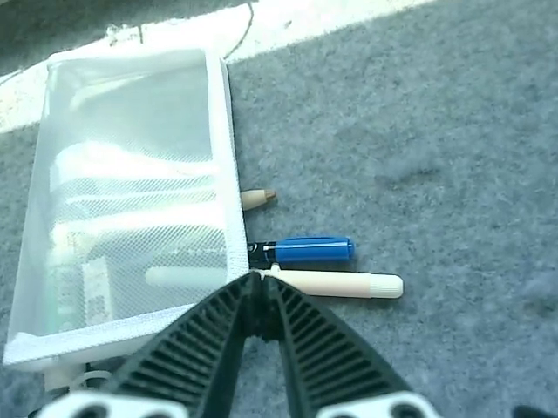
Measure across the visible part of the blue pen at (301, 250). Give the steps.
True size ≈ 1.3 cm
Edges: (301, 237), (301, 261)
Size in pixels = 261 − 237 = 24 px
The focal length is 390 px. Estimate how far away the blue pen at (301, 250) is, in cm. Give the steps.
Distance = focal length × true size ÷ size in pixels = 390 × 1.3 ÷ 24 = 21.1 cm
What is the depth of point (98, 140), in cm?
28.4
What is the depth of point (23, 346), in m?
0.189
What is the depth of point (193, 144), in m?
0.264
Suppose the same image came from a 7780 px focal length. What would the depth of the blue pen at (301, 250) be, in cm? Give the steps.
Distance = focal length × true size ÷ size in pixels = 7780 × 1.3 ÷ 24 = 421.4 cm
